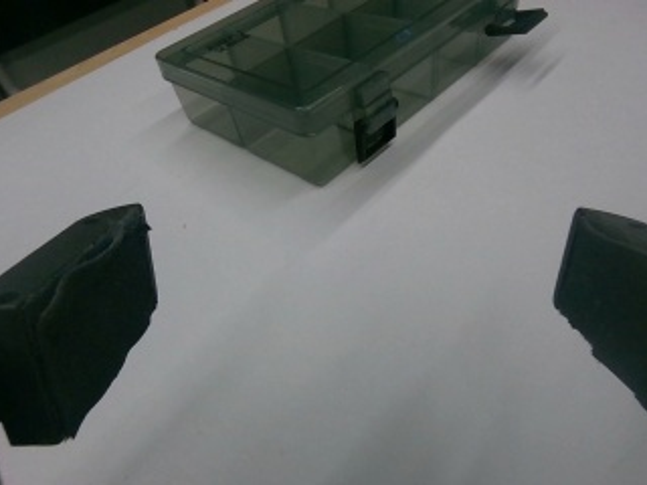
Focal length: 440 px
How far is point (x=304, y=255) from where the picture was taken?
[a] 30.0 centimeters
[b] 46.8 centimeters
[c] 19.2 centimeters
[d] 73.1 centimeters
c
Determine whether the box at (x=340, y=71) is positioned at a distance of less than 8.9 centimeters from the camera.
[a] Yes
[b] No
b
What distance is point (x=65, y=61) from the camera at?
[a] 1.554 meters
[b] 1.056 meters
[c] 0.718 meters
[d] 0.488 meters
a
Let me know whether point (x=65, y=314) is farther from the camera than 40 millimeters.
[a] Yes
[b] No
a
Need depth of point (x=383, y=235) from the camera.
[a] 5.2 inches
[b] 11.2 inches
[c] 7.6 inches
c
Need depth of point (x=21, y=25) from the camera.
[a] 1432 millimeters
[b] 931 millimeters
a
